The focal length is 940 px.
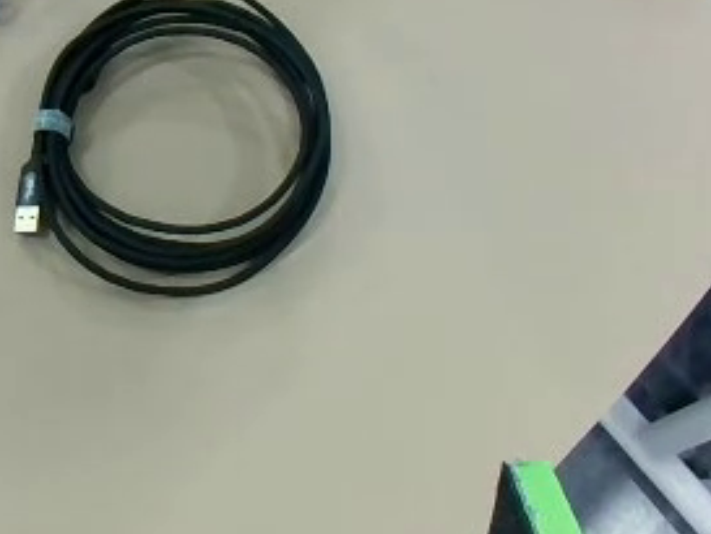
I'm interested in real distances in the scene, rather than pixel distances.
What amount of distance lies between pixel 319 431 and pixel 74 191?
155 mm

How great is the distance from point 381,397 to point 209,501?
92 millimetres

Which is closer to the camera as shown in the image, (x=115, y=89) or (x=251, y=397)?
(x=251, y=397)

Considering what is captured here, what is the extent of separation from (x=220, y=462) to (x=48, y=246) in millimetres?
128

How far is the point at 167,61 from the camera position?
47.1cm

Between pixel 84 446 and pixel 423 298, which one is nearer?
pixel 84 446

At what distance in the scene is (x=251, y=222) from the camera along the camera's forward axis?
446 mm

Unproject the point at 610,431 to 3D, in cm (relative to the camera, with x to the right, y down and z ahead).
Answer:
(39.1, 24.8, 138.7)

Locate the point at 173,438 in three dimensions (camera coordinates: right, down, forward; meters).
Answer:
(-0.078, 0.076, 0.403)

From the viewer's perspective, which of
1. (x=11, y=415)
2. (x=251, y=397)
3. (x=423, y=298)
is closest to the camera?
(x=11, y=415)

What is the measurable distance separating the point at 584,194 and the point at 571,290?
57 mm

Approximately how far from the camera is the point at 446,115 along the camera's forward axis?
494 mm

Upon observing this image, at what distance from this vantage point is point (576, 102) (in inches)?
20.34

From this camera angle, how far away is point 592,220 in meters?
0.49

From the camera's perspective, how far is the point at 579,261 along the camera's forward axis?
1.574 feet

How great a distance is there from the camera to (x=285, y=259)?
1.460 ft

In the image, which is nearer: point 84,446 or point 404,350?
point 84,446

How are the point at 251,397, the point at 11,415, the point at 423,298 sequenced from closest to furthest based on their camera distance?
the point at 11,415 < the point at 251,397 < the point at 423,298

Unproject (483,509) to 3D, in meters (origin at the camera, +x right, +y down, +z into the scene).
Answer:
(0.060, 0.110, 0.422)

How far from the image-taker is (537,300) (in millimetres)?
466

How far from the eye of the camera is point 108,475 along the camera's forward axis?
39.1cm

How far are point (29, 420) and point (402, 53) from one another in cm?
27.2

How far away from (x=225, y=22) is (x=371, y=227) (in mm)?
127
